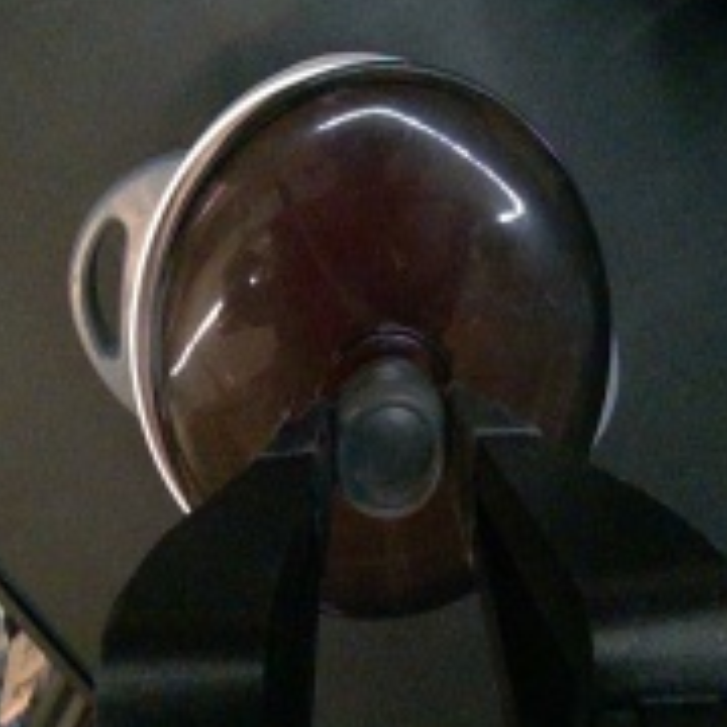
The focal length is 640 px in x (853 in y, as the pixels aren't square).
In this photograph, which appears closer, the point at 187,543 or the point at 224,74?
the point at 187,543

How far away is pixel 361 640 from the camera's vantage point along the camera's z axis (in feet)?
0.953

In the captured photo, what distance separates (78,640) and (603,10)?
28.6 centimetres

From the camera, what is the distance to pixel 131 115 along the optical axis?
0.704 feet

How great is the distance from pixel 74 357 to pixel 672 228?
22.7cm

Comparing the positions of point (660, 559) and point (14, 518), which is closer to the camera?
point (660, 559)

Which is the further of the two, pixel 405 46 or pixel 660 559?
pixel 405 46

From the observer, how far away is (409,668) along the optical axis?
0.975ft

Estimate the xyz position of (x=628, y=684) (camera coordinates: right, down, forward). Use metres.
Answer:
(0.030, 0.027, 0.072)

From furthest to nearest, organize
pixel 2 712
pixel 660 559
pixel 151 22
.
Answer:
pixel 2 712
pixel 151 22
pixel 660 559

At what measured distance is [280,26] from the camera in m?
0.207

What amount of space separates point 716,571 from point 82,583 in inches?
10.38

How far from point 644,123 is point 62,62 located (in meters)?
0.199

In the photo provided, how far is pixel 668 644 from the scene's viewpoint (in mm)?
72

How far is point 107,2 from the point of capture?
0.203 meters

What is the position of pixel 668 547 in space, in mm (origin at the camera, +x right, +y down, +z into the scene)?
(38, 17, 80)

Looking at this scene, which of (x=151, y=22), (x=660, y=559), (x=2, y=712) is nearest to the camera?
(x=660, y=559)

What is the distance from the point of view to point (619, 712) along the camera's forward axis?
7.2 centimetres

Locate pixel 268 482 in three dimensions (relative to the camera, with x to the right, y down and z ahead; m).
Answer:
(-0.015, 0.014, 0.103)

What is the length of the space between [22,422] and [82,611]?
73mm

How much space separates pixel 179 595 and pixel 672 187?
0.697 ft

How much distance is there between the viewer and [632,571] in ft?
0.253

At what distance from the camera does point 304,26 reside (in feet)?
0.680
